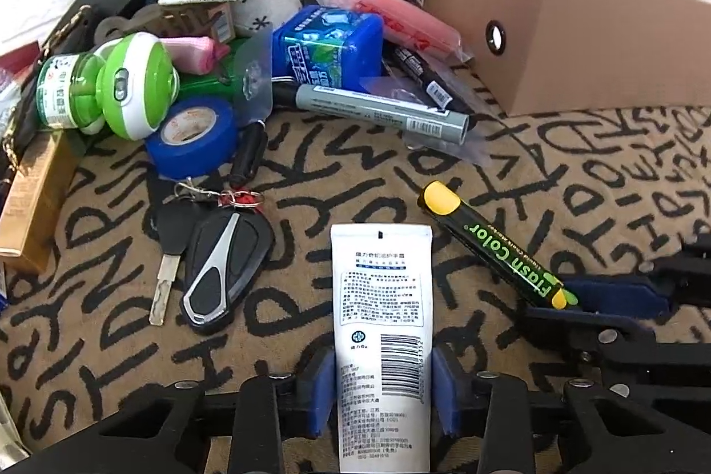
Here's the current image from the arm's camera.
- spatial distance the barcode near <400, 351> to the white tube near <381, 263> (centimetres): 3.5
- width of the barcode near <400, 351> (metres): 0.014
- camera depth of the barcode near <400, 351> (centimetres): 14.5
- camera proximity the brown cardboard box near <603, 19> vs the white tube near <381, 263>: white tube
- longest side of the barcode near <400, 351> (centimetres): 2.1
